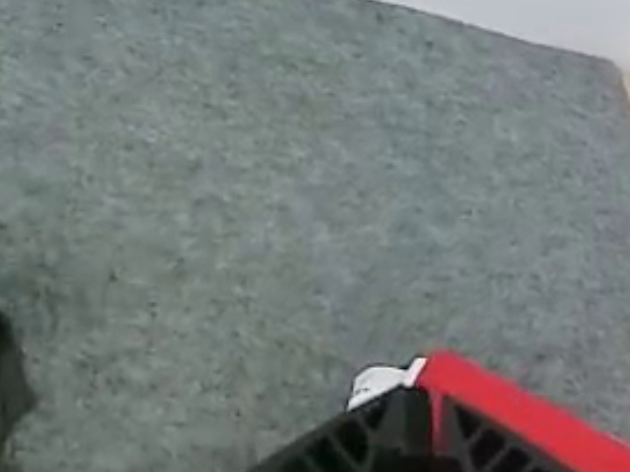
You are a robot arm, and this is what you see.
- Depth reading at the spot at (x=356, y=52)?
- 609 mm.
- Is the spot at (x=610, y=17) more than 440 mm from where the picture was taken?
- Yep.
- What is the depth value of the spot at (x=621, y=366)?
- 540 mm.
